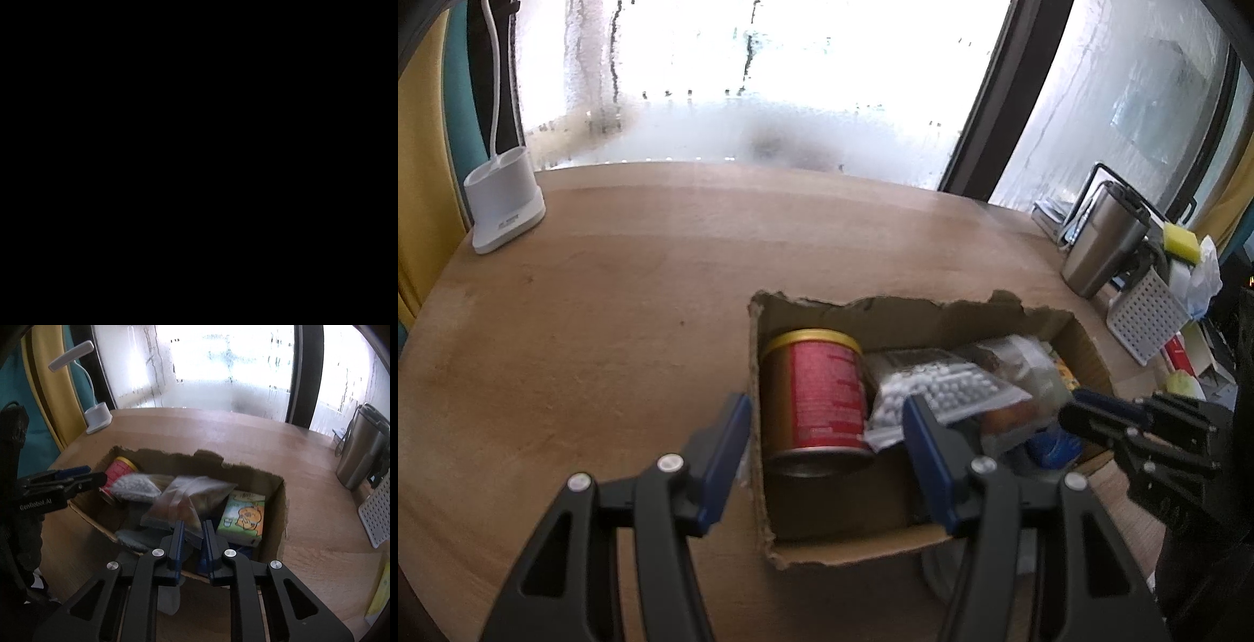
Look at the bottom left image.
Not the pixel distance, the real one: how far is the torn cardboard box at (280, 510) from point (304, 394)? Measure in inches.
I get 14.8in.
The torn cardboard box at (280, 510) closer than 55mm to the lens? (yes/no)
No
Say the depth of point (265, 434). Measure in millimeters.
That's 318mm.
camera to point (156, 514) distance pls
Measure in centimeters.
Point (156, 514) sits about 14.8cm away.
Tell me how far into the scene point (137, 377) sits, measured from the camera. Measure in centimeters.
It's 45.5cm away.
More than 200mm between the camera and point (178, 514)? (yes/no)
No
